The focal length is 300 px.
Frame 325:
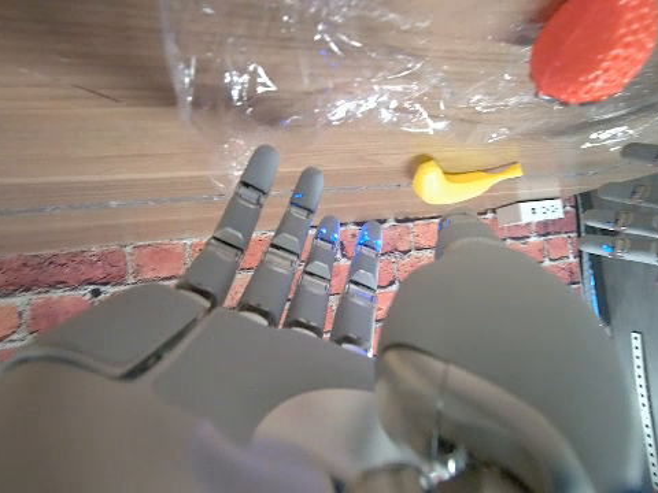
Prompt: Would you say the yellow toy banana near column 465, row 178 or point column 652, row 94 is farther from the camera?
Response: the yellow toy banana near column 465, row 178

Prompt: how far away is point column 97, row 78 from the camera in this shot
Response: ~13.8 centimetres

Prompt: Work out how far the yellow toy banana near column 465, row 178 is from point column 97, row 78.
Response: ~37.1 centimetres

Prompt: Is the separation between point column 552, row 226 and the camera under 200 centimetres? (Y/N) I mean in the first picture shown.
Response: Y

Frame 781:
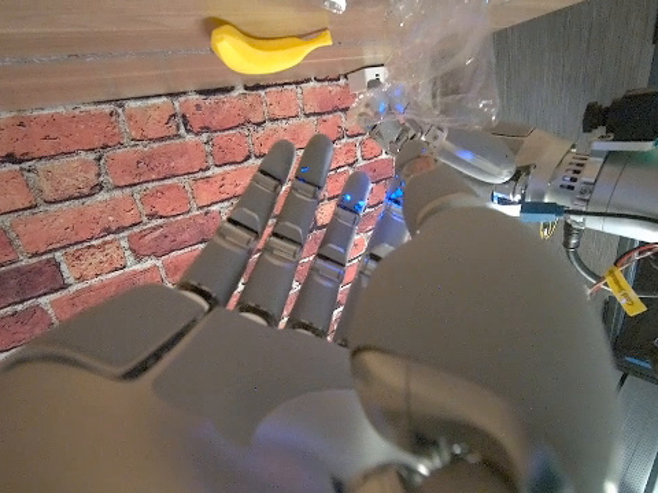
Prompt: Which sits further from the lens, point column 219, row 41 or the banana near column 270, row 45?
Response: the banana near column 270, row 45

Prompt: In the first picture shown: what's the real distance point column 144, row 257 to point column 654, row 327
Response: ~225.7 centimetres

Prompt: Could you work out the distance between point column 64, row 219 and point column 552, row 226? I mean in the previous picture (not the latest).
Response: ~107.7 centimetres

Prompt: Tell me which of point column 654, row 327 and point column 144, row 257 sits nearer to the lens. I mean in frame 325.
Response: point column 144, row 257

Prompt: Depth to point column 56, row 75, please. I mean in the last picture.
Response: ~35.3 centimetres

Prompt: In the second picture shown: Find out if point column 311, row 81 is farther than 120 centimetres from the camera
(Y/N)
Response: N

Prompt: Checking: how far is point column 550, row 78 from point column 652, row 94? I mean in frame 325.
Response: ~18.3 centimetres

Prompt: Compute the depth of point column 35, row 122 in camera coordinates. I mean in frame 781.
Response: ~49.6 centimetres

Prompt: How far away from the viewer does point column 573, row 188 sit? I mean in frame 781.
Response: ~22.5 centimetres

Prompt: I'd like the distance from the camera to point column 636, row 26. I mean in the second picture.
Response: ~126.0 centimetres

